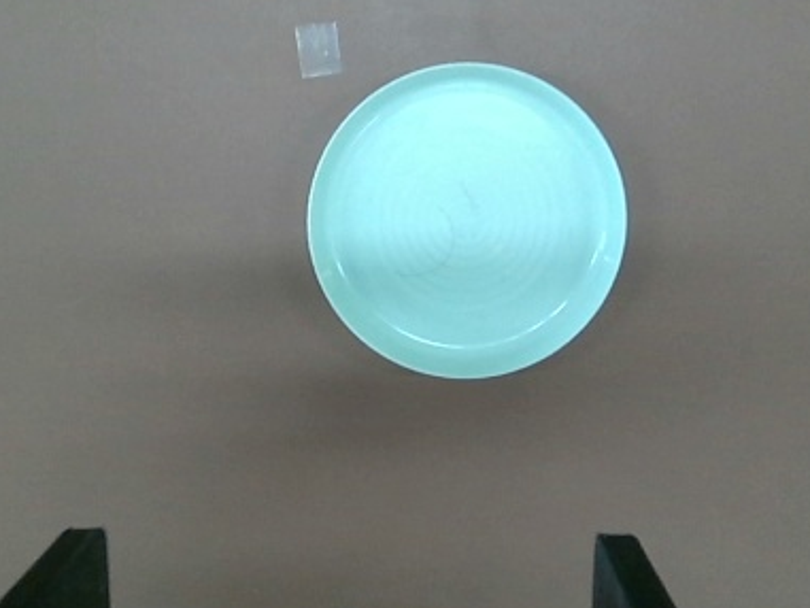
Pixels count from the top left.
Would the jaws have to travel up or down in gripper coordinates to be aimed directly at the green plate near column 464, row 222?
up

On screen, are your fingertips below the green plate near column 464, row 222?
yes

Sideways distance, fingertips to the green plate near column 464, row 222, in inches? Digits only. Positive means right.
1.7

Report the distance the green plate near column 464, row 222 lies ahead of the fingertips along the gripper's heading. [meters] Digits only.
0.333

